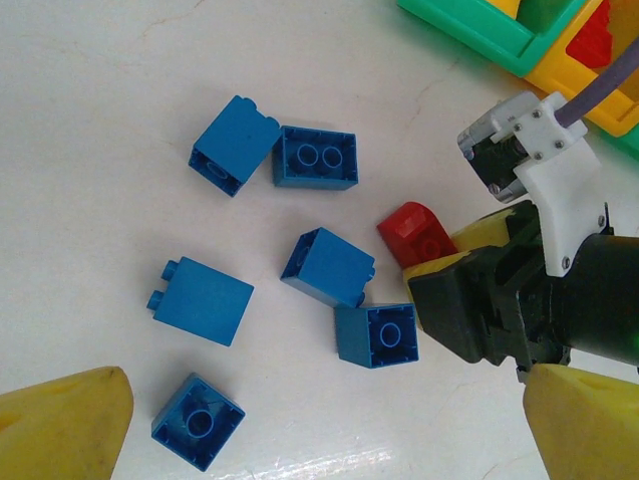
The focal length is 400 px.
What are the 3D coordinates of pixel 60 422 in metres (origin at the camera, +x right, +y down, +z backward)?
(-0.047, 0.033, -0.071)

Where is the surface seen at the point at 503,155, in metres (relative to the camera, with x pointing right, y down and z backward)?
(0.079, -0.036, -0.168)

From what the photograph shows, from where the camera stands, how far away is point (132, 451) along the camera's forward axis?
19.5 centimetres

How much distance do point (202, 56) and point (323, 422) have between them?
0.231 metres

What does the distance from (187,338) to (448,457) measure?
0.194m

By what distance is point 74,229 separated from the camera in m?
0.198

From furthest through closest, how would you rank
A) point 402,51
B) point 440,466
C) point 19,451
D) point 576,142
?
point 402,51 → point 440,466 → point 576,142 → point 19,451

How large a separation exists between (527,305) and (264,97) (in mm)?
189

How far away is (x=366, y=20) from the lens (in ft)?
0.947

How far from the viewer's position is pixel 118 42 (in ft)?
0.716

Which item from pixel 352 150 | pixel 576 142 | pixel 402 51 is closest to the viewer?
pixel 576 142

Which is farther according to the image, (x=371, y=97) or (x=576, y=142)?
(x=371, y=97)

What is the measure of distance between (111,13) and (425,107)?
215mm

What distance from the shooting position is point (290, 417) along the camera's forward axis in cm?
22.8

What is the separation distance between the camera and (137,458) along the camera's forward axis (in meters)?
0.195

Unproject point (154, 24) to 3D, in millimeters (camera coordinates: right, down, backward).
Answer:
(-96, -125, -227)

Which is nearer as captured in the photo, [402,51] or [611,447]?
[611,447]

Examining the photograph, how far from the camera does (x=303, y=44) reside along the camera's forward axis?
0.265 meters

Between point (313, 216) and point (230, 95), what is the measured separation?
0.089 m

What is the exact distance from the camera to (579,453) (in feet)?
0.247

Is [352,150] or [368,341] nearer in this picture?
[368,341]

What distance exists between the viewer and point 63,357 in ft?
0.619

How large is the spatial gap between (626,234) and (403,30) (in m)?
0.291
